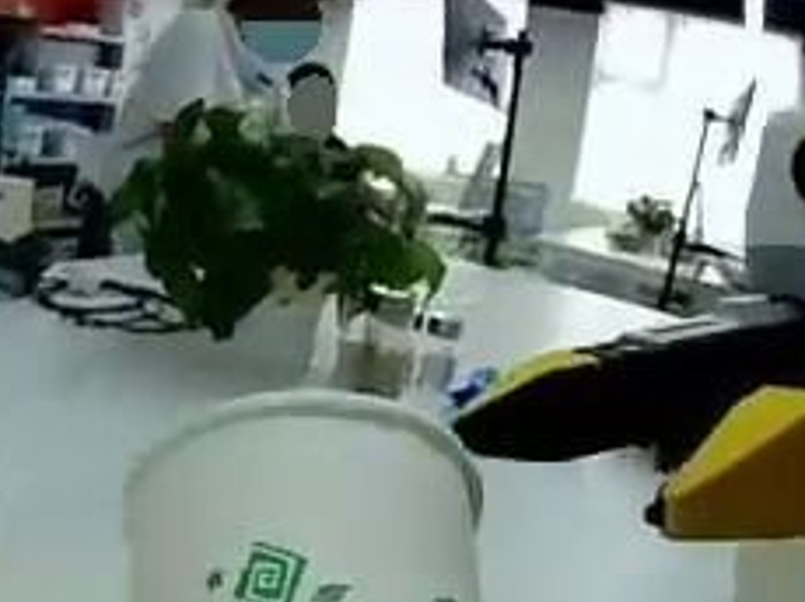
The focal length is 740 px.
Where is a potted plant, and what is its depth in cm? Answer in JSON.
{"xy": [257, 215], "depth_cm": 73.7}
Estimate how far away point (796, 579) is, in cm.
208.8
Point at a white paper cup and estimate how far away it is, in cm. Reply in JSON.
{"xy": [302, 530], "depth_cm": 10.5}
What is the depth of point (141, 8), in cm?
567.0
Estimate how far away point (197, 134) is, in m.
0.903
